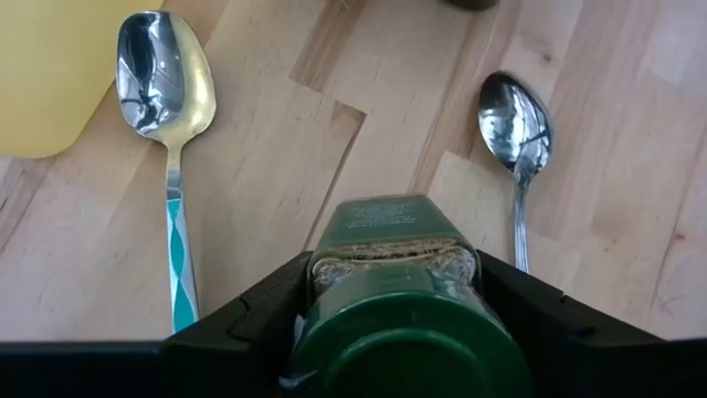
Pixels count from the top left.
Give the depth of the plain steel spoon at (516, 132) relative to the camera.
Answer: 17.6 cm.
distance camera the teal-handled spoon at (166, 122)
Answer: 15.5 cm.
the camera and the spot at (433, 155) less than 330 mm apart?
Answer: Yes.
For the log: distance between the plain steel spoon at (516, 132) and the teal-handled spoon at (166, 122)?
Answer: 16.3 cm.
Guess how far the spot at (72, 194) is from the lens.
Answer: 16.0 cm.
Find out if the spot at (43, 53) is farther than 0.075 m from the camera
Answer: Yes.
